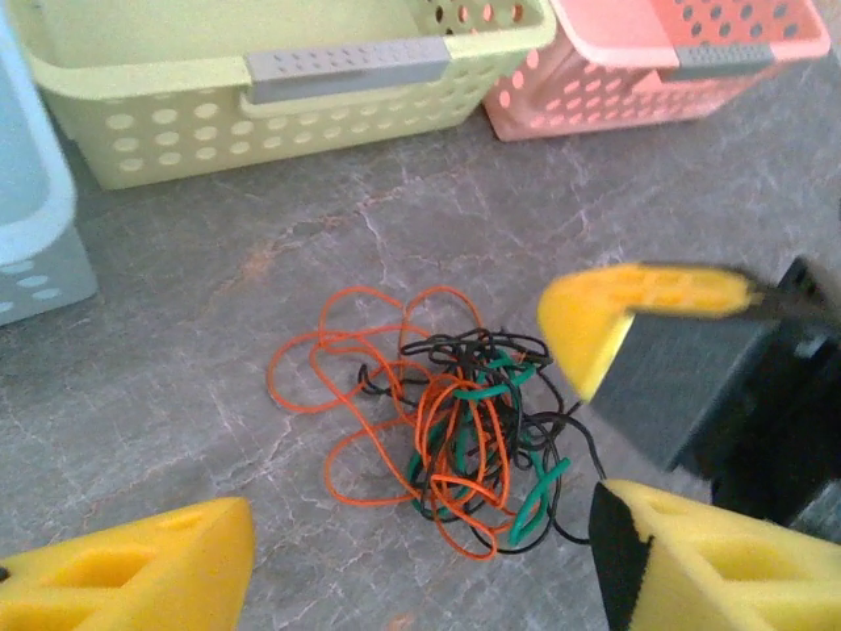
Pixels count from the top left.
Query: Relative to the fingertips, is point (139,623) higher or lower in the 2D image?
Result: lower
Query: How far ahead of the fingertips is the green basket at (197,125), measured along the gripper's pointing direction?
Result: 140 millimetres
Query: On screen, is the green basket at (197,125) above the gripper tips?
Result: yes
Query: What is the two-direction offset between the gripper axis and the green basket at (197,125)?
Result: 87 millimetres to the left and 52 millimetres up
